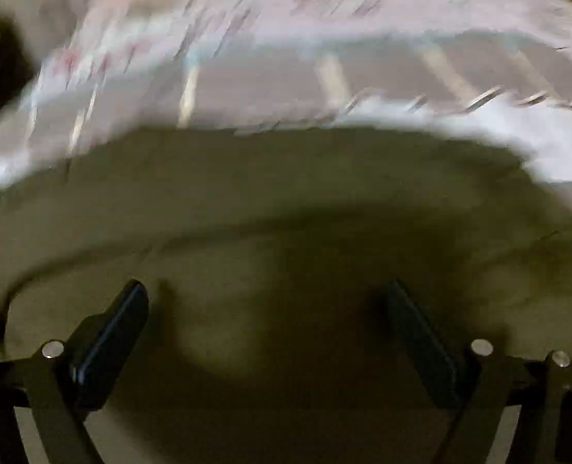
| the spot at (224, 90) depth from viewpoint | 0.40 m |
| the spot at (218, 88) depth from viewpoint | 0.41 m |
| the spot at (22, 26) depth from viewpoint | 0.84 m |
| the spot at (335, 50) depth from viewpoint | 0.44 m |
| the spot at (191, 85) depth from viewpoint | 0.42 m |
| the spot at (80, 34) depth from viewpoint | 0.70 m |
